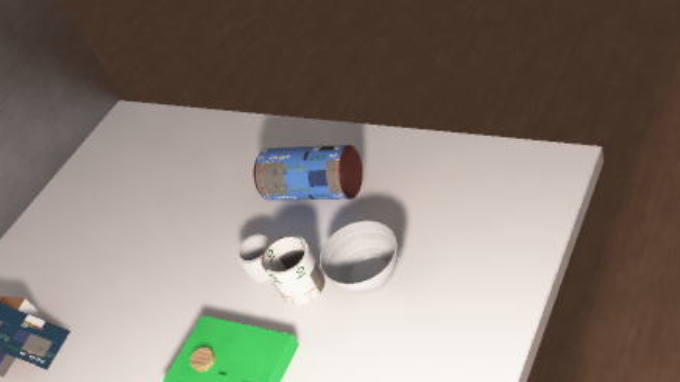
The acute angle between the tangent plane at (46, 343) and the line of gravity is 57°.
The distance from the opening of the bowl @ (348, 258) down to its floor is 4.3 centimetres.
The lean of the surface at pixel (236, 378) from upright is 89°.
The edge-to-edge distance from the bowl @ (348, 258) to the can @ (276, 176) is 6.9 centimetres.
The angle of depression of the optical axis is 42°.
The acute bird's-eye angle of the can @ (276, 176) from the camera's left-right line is 16°.
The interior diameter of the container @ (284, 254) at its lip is 4.8 centimetres.
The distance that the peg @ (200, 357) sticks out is 0.7 centimetres.
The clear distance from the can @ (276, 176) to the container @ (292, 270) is 8.7 centimetres.
